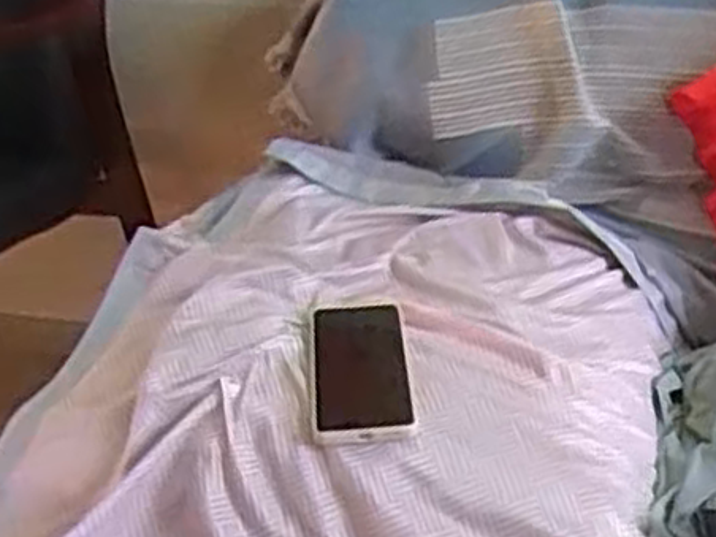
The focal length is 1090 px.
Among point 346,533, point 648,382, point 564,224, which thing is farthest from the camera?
point 564,224

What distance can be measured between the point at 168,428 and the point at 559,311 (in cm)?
34.5

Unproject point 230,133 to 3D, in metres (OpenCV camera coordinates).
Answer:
(-0.208, -0.224, 1.832)

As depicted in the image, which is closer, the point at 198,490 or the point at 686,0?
the point at 198,490

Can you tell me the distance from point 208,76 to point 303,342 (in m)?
0.949

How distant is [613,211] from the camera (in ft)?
3.640

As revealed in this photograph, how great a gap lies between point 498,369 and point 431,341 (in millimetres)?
59

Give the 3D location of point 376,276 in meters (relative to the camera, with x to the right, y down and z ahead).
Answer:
(0.018, 0.007, 0.963)

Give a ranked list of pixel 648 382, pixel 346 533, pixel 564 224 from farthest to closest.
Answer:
pixel 564 224, pixel 648 382, pixel 346 533

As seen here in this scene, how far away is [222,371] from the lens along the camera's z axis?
32.95 inches

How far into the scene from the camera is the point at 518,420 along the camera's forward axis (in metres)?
0.801

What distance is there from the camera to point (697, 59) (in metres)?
1.087

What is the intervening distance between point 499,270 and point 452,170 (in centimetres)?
21.3

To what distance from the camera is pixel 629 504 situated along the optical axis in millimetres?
784

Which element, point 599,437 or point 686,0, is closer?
point 599,437

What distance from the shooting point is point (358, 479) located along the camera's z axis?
30.14 inches

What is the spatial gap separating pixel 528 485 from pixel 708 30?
568 millimetres

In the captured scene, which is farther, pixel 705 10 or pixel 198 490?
pixel 705 10

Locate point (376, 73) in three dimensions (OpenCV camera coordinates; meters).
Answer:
(0.022, -0.216, 1.204)

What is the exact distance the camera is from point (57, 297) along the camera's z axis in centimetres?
183.8

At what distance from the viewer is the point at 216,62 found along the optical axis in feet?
5.568

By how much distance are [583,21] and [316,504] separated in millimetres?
620

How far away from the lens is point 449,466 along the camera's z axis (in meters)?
0.769
